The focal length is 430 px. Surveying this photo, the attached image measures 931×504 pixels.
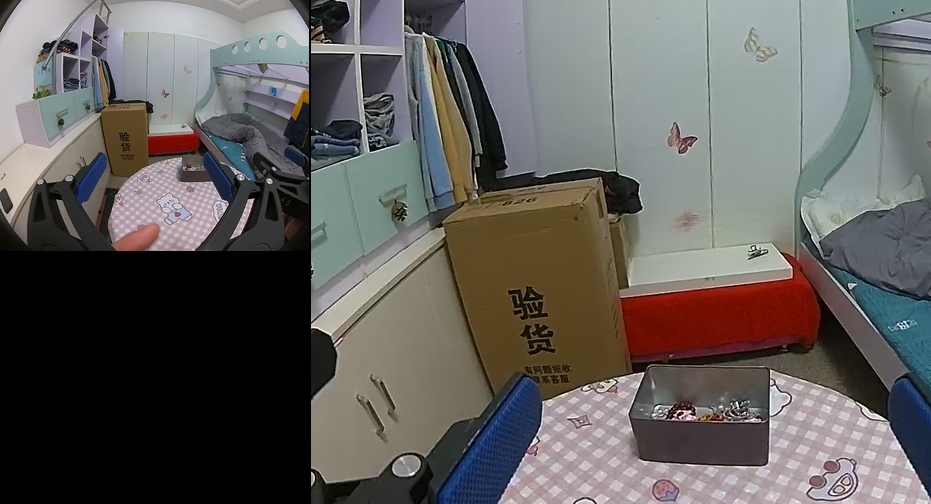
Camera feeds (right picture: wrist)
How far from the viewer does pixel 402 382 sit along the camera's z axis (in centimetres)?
91.0

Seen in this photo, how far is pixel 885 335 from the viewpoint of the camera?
1.025m

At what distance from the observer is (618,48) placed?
1628 millimetres

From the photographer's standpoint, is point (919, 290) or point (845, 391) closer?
point (919, 290)

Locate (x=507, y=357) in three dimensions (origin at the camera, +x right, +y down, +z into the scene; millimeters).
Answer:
(-368, 325, 1307)

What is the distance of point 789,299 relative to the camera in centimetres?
156.3

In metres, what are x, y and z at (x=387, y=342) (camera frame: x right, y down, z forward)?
(-0.559, 0.201, 0.890)

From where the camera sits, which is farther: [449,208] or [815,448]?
[449,208]

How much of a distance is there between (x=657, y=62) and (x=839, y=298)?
1164mm

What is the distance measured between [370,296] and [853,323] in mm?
1407

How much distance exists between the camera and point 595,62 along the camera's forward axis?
5.427 feet

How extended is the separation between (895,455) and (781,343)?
1342 mm

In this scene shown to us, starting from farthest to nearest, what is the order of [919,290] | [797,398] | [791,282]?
1. [791,282]
2. [919,290]
3. [797,398]

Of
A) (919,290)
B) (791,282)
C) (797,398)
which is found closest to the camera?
(797,398)

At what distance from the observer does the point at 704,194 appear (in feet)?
5.953

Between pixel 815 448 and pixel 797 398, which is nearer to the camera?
pixel 815 448

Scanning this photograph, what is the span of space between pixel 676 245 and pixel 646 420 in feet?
4.962

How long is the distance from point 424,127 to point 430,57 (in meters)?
0.240

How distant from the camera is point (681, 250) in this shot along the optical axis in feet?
6.257

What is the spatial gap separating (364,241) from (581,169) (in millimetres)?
1030

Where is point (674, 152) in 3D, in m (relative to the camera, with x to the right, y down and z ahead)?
(0.218, -0.417, 1.763)

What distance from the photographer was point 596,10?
5.180 ft

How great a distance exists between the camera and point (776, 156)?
1728 millimetres
